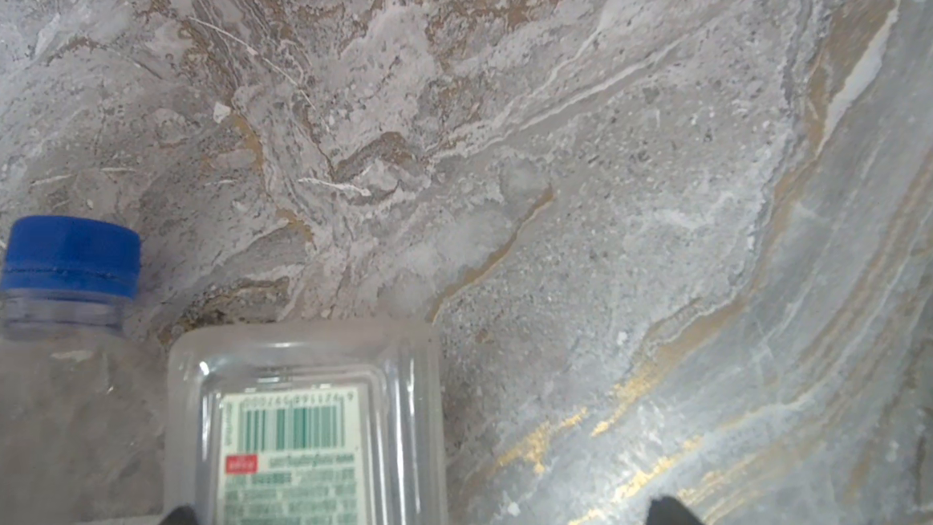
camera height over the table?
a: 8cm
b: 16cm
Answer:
b: 16cm
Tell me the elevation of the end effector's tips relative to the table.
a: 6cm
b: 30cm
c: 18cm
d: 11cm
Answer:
a: 6cm
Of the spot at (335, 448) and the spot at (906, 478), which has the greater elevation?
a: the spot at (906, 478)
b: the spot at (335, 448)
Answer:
b: the spot at (335, 448)
